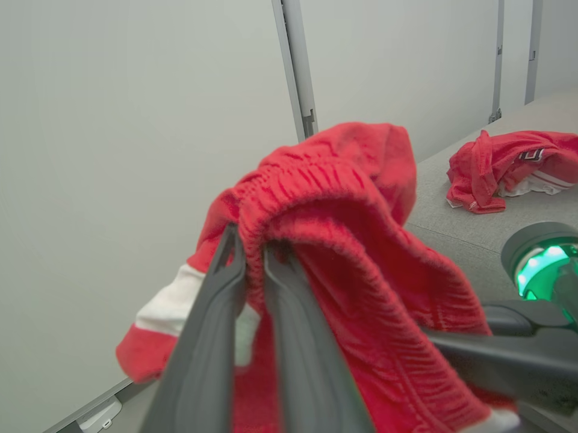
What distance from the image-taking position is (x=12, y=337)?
497 mm

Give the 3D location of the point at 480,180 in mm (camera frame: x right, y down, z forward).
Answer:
(281, -54, 453)

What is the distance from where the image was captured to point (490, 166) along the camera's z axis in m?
0.440

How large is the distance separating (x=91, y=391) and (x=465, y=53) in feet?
5.173

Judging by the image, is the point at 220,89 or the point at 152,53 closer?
the point at 152,53

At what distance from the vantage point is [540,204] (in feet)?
1.483

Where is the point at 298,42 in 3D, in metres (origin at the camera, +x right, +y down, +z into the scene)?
(0.025, -0.427, 0.707)

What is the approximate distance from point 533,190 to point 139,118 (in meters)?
0.683

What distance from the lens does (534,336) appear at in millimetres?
100

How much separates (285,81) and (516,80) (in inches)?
43.83

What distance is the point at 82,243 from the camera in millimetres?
532

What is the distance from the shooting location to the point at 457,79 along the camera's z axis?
113.7 centimetres

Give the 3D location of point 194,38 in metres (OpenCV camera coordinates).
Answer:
(-0.188, -0.356, 0.557)

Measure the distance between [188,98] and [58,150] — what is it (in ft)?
0.855

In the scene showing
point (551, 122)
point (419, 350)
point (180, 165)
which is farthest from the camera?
point (551, 122)

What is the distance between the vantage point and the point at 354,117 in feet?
2.898

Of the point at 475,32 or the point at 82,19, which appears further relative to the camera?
the point at 475,32

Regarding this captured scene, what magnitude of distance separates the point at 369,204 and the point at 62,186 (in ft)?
1.926

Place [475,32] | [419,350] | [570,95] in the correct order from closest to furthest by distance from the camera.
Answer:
[419,350] < [570,95] < [475,32]

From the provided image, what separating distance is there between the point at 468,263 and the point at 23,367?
0.814 meters

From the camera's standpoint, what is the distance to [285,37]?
0.682 meters

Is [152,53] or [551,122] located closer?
[152,53]

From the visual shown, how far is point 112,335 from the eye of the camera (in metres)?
0.616
